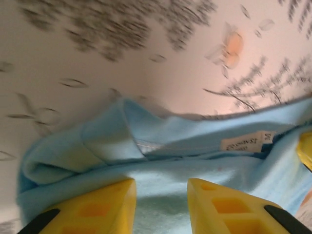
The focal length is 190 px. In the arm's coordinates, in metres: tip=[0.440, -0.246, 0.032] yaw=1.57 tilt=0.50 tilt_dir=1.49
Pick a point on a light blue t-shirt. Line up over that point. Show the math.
Light blue t-shirt: at (161, 163)
Going straight down, the gripper lands at: (158, 182)
Offset right in the image ≈ 0.003 m
Offset up in the image ≈ 0.009 m
Image right, in the arm's axes = (cos(yaw), sin(yaw)) = (cos(1.57), sin(1.57)) = (0.001, 1.000)
Image up, in the arm's axes = (-sin(yaw), cos(yaw)) = (-1.000, 0.001)
Move = offset right * image right + offset up * image up = 0.003 * (0.001, 1.000) + 0.009 * (-1.000, 0.001) = (-0.009, 0.003) m
Goal = tip + move = (0.440, -0.246) + (-0.009, 0.003) = (0.431, -0.243) m
Length of the move = sqrt((-0.009)^2 + 0.003^2) = 0.009 m
Already lined up (within 0.02 m)? 0.009 < 0.02, so yes
